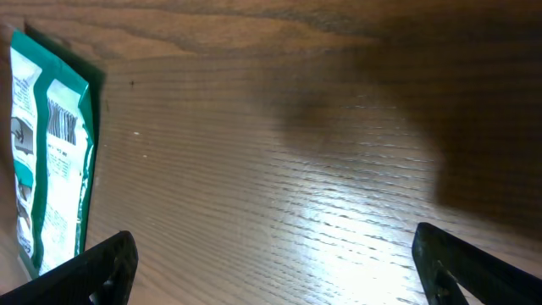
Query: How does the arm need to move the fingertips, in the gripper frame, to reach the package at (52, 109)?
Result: 182 millimetres to the left, 8 millimetres up and 148 millimetres forward to reach the package at (52, 109).
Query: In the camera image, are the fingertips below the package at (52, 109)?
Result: Yes.
